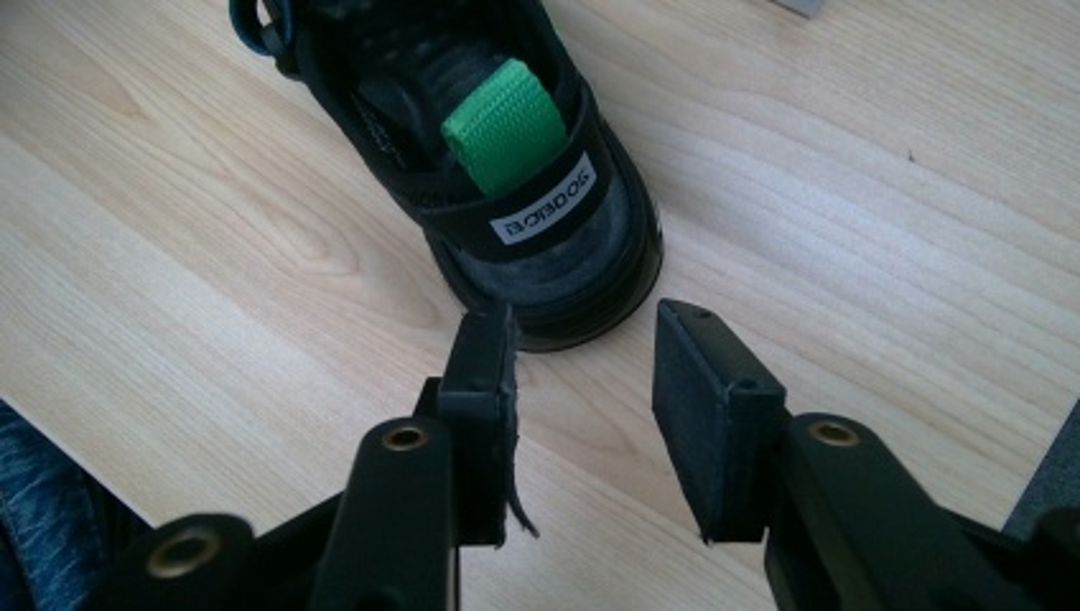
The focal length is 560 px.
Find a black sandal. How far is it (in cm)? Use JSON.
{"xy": [429, 75], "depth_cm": 18.5}
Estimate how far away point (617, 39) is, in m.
0.202
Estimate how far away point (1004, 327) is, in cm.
17.2
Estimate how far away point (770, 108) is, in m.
0.192
